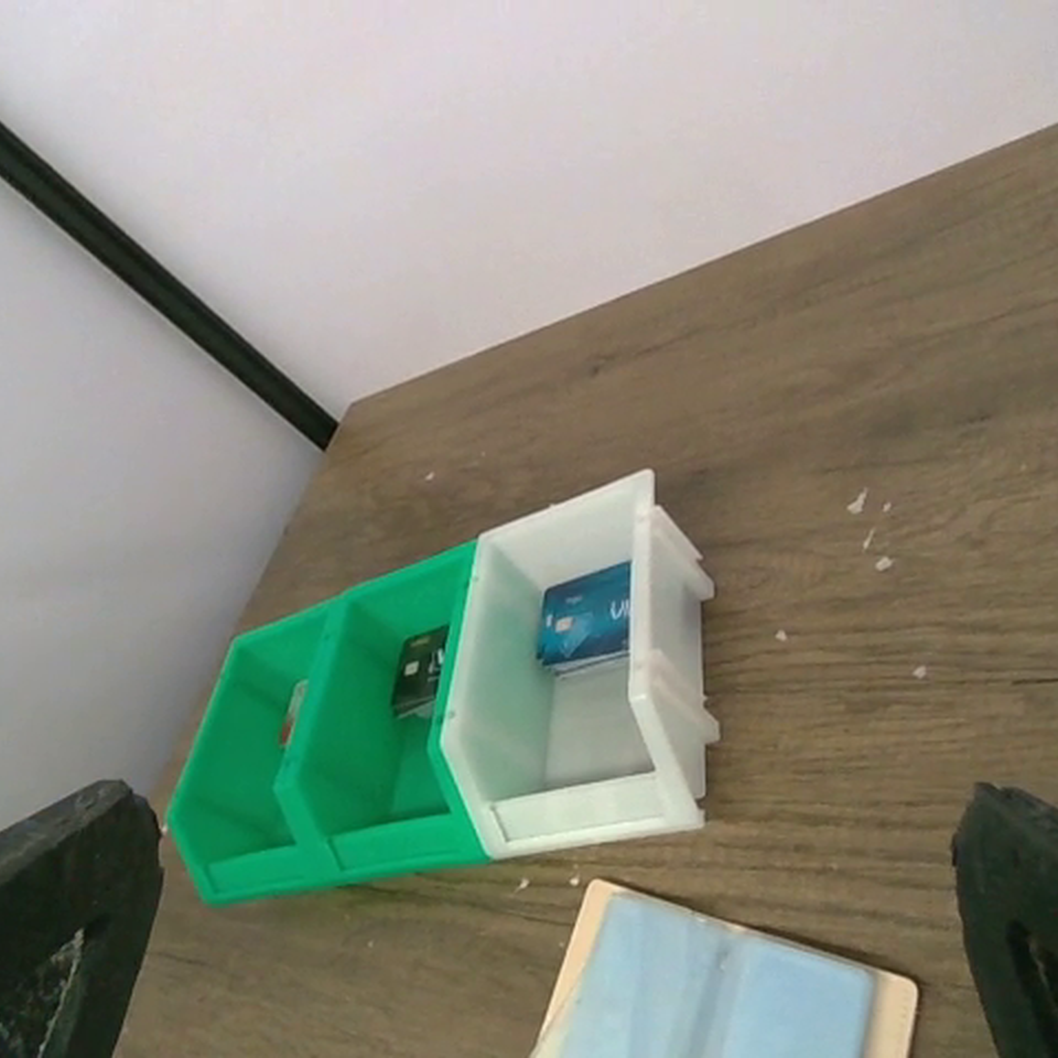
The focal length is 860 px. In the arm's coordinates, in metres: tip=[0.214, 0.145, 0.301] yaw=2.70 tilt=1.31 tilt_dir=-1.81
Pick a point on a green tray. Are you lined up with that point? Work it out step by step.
Green tray: pixel (316, 783)
Where the gripper would land if lowered straight down: below the picture
Error right in the picture: about -0.327 m
Error up in the picture: about 0.213 m
Picture right, in the arm's axes = (cos(yaw), sin(yaw)) = (cos(2.70), sin(2.70)) = (-0.904, 0.427)
Picture up, in the arm's axes = (-sin(yaw), cos(yaw)) = (-0.427, -0.904)
Move = error right * picture right + error up * picture up = -0.327 * (-0.904, 0.427) + 0.213 * (-0.427, -0.904) = (0.205, -0.332) m
Goal = tip + move = (0.214, 0.145) + (0.205, -0.332) = (0.419, -0.187) m
Length of the move = sqrt(0.205^2 + (-0.332)^2) = 0.390 m
Lined up (within 0.02 m)? 0.390 >= 0.02, so no
